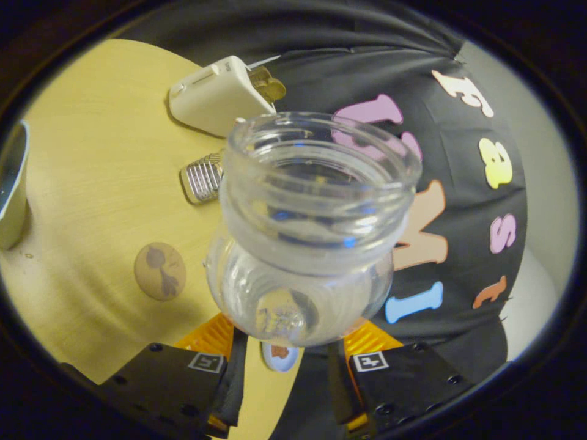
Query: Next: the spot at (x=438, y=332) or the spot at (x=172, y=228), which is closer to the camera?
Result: spot at (x=172, y=228)
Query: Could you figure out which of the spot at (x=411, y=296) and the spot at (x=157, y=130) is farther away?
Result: spot at (x=411, y=296)
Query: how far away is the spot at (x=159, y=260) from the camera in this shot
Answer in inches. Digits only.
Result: 8.2
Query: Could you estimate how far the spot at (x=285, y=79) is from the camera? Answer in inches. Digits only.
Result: 24.9
